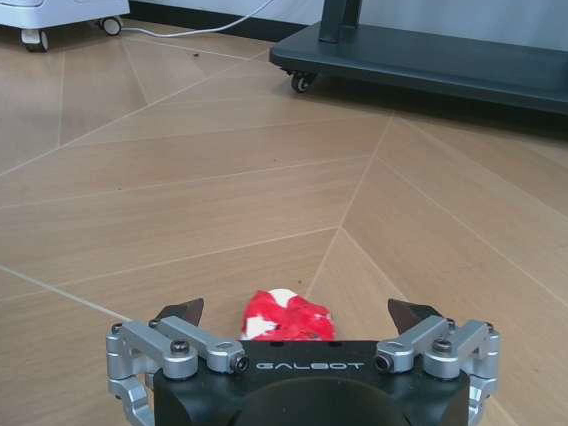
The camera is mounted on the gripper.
Relative to the camera, the spot at (222, 7) is deeper than the spot at (563, 6) by 11 inches.
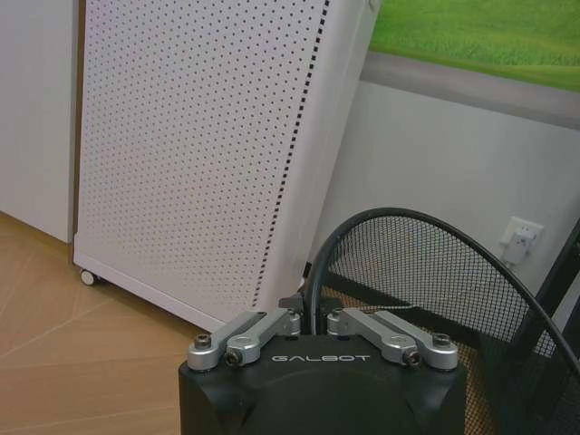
Relative to the camera, the spot at (436, 142) is deeper than the spot at (288, 31) by 17 inches.
